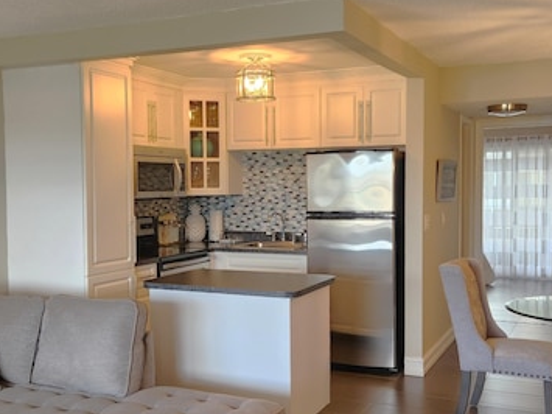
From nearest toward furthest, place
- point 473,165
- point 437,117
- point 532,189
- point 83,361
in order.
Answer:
point 83,361
point 437,117
point 473,165
point 532,189

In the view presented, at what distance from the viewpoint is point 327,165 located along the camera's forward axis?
5.08m

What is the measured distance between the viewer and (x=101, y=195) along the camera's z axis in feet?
13.9

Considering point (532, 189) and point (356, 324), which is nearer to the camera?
point (356, 324)

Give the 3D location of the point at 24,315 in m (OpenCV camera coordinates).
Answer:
(-1.31, 0.56, 3.42)

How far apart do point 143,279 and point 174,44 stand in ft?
5.97

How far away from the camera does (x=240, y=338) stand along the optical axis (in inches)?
140

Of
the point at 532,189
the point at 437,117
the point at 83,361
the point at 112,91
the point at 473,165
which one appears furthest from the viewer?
the point at 532,189

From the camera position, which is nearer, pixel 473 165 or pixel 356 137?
pixel 356 137

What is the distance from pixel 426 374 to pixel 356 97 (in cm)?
220

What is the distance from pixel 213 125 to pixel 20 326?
9.43 ft

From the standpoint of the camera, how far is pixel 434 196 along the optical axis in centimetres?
524

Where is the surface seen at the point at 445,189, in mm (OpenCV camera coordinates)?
(1414, -148, 5579)

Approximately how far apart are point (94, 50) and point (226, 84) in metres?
2.04

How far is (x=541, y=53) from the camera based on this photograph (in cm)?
473

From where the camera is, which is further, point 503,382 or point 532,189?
point 532,189

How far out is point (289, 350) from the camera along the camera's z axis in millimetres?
3437

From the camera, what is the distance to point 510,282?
9578 mm

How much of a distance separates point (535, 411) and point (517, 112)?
8.73ft

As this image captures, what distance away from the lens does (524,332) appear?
21.4 feet

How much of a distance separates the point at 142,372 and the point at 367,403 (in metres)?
1.71

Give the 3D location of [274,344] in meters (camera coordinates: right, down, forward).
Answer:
(-0.01, 0.72, 3.46)

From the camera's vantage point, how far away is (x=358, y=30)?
11.2ft
